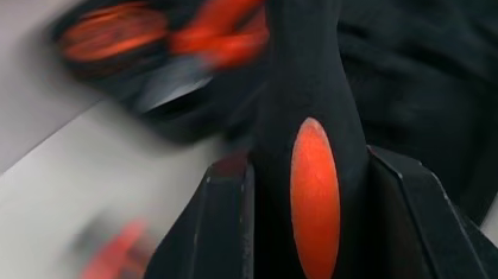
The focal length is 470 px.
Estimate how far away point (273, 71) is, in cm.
9.2
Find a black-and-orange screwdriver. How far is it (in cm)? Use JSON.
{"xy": [313, 176], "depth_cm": 7.8}
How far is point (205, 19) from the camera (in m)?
0.305
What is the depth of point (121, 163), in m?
0.254
